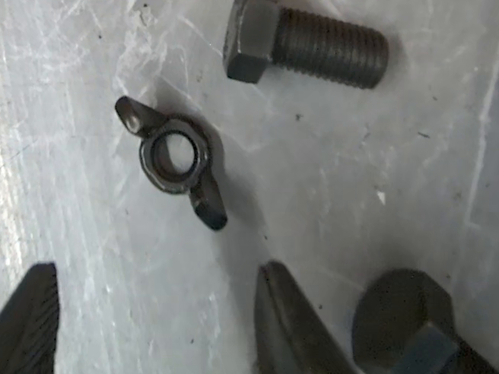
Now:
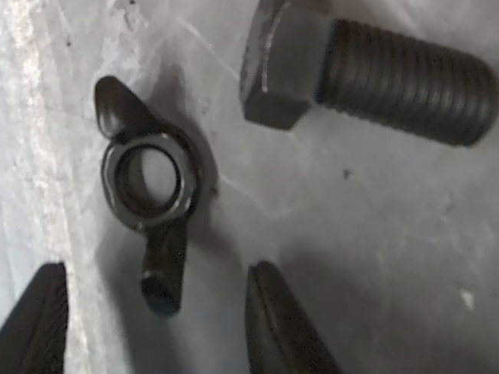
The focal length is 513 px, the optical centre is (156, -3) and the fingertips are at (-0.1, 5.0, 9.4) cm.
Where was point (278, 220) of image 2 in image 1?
[253, 152]
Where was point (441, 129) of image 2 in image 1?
[353, 77]
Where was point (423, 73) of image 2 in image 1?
[339, 40]
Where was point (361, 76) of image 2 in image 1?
[300, 43]
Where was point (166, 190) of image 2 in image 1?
[186, 162]
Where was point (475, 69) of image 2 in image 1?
[373, 37]
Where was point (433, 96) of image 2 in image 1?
[346, 54]
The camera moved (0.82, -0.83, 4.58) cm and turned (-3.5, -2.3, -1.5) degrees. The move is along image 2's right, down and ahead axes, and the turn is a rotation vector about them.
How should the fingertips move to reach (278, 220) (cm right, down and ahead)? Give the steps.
Match in image 1: (253, 152)
Lens distortion: small
Corrected for the turn = (253, 152) rotated by (3.5, 2.3, 1.5) degrees = (269, 122)
Shift in y = 122 - 220 = -98 px
Pixels from centre = 122 - (-3) = 125 px
Depth = (focal length · move down - pixels from centre · move ahead) / shift = (513 · (-0.83) - 125 · 4.58) / (-98) = (-425.79 - 572.5) / (-98) = -998.29 / (-98) = 10.2 cm
Right of the camera ≈ 2.4 cm
Down from the camera ≈ 4.2 cm
From the fingertips = (right, down, depth) - fingertips = (2.4, 4.2, 10.2) - (-0.1, 5.0, 9.4) = (2.5, -0.8, 0.8) cm
Would the fingertips close on that exact spot? maybe
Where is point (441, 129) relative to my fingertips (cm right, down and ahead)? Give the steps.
Match in image 1: (353, 77)
Lens distortion: small
Corrected for the turn = (353, 77) rotated by (3.5, 2.3, 1.5) degrees = (374, 52)
Shift in y = 52 - 129 = -77 px
Pixels from centre = 52 - (-3) = 55 px
Depth = (focal length · move down - pixels from centre · move ahead) / shift = (513 · (-0.83) - 55 · 4.58) / (-77) = (-425.79 - 251.9) / (-77) = -677.69 / (-77) = 8.8 cm
Right of the camera ≈ 4.9 cm
Down from the camera ≈ 2.1 cm
From the fingertips = (right, down, depth) - fingertips = (4.9, 2.1, 8.8) - (-0.1, 5.0, 9.4) = (5.0, -2.9, -0.6) cm
Would the fingertips close on that exact spot? no
